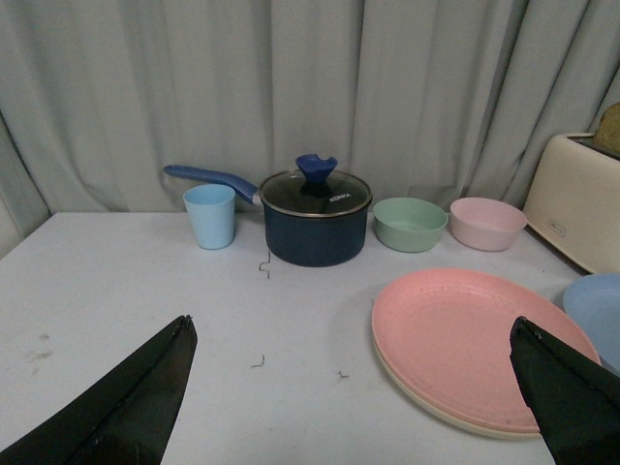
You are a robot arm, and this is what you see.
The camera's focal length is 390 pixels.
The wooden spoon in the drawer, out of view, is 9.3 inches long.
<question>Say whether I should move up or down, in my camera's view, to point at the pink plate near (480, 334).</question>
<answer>Down</answer>
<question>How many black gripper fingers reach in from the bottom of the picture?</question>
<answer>Two fingers</answer>
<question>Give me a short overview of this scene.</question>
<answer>A white table stands in front of a pale grey curtain. Kitchen items are set out on it, including a dark blue pot with a lid, a light blue cup, small pastel bowls and a pink plate. The left side of the table is mostly empty.</answer>
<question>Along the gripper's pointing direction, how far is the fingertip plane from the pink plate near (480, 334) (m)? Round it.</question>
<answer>0.25 m</answer>
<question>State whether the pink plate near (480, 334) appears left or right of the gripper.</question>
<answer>Right</answer>
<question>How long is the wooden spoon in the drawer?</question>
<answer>The wooden spoon is 9.3 inches long.</answer>
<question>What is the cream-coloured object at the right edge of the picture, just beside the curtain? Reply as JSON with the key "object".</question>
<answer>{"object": "toaster"}</answer>
